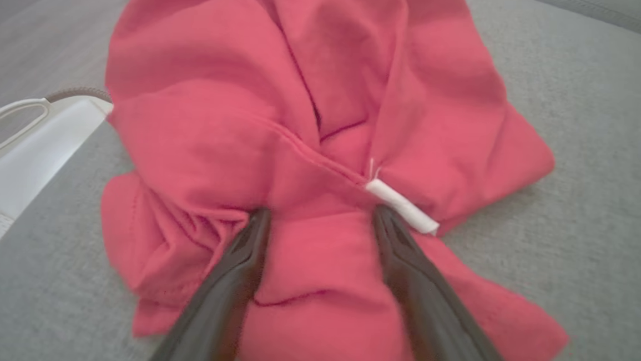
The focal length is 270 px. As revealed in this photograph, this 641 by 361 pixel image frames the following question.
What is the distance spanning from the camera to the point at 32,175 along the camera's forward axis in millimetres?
400

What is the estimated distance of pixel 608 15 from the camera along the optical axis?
340mm

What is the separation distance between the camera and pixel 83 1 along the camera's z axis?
81.9 cm

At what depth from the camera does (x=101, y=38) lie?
2.432 ft

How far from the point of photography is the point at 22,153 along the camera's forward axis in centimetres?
39.9

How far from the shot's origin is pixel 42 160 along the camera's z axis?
41.1 cm
